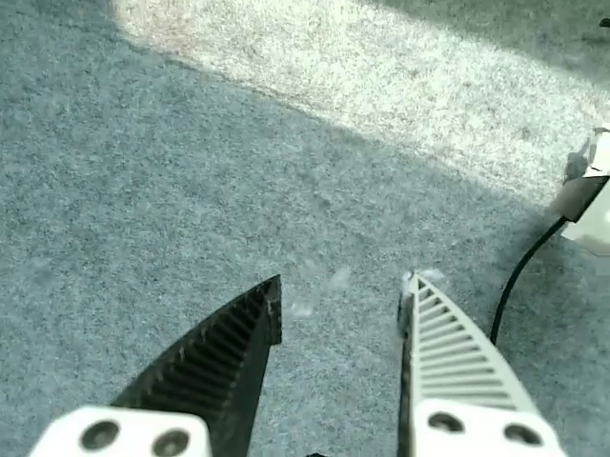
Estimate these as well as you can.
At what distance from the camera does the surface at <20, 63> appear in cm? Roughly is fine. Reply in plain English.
The surface at <20, 63> lies at roughly 28 cm from the camera.
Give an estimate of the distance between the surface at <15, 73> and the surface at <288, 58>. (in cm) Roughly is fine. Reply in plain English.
In the real scene, the surface at <15, 73> and the surface at <288, 58> are separated by 18 cm, point to point.
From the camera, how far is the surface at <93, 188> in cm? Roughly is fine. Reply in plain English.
The distance between the lens and the surface at <93, 188> is 28 cm.
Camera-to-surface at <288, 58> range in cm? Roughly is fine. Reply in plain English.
From the viewpoint of this photo, the surface at <288, 58> is 27 cm away.
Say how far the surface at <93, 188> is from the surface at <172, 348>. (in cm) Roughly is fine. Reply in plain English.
distance from the surface at <93, 188> to the surface at <172, 348> is roughly 22 cm
